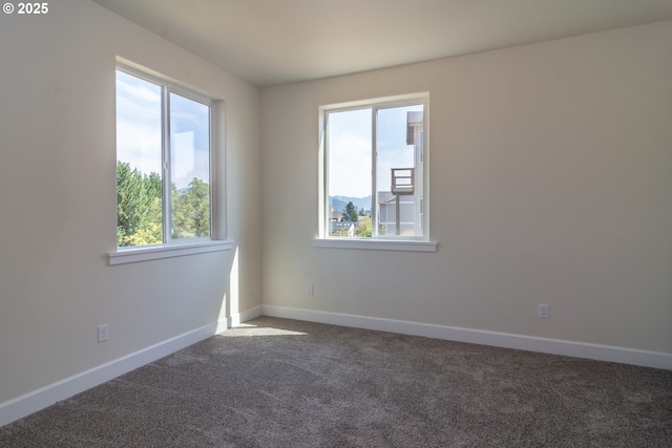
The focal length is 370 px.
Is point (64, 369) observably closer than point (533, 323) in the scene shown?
Yes

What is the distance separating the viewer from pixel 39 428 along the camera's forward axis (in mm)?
2035

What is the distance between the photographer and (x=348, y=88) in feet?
12.8

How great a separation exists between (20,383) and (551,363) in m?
3.65

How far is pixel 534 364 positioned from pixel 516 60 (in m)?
2.56

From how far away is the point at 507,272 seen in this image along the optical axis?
3.31 meters

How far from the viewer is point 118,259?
270 cm

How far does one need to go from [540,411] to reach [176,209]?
3206 millimetres

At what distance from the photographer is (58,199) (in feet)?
7.70

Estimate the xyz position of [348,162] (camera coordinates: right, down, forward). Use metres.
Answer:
(0.13, -0.69, 4.09)

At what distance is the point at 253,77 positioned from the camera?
3988 mm

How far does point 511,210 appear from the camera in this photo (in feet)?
10.8

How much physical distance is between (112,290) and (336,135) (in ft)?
8.68

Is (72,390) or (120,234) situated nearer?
(72,390)

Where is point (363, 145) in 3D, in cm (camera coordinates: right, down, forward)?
(30, -86, 401)

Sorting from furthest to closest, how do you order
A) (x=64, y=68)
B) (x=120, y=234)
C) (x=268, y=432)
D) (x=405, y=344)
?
1. (x=405, y=344)
2. (x=120, y=234)
3. (x=64, y=68)
4. (x=268, y=432)

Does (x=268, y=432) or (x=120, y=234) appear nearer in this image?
(x=268, y=432)

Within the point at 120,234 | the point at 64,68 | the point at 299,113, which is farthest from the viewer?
the point at 299,113

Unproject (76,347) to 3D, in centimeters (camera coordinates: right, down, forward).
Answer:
(-172, 82, 245)

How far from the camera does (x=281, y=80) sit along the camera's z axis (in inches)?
161

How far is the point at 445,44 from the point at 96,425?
3.69 m

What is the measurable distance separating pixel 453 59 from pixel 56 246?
3.50 m

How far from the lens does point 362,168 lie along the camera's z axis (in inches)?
158
